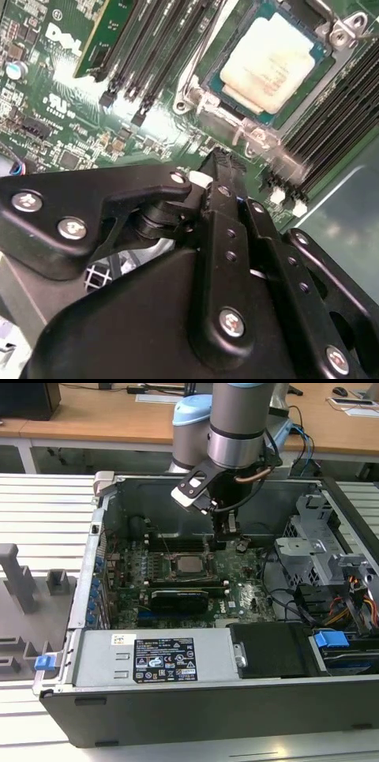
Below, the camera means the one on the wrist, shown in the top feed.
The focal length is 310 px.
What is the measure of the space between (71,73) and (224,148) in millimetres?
104

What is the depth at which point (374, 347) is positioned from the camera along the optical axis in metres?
0.082

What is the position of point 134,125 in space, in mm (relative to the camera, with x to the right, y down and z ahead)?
(-35, -41, 202)

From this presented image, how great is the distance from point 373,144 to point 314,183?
4.5 centimetres

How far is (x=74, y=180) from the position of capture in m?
0.085

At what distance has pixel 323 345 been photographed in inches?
2.60

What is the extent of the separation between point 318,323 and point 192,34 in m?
0.155

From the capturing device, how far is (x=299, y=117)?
7.67 inches

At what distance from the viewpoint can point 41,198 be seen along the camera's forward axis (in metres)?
0.073

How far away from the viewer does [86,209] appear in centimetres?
7.7

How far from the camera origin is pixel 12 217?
6.4 centimetres

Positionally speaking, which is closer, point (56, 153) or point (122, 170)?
point (122, 170)

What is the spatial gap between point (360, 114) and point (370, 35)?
0.147ft

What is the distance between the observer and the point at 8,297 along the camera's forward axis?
6.8 centimetres

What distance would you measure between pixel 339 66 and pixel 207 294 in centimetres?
16.7

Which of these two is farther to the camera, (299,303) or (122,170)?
(122,170)

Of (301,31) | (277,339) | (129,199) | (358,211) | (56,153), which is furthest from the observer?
(56,153)

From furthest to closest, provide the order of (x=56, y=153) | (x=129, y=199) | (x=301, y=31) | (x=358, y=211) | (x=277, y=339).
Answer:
(x=56, y=153)
(x=358, y=211)
(x=301, y=31)
(x=129, y=199)
(x=277, y=339)

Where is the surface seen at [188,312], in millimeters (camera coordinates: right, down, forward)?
(0, 27, 68)

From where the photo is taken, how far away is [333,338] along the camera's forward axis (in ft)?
0.230

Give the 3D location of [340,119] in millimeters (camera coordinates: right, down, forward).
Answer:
(95, -44, 193)

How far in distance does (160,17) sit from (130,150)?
84 mm

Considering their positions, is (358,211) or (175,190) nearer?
(175,190)
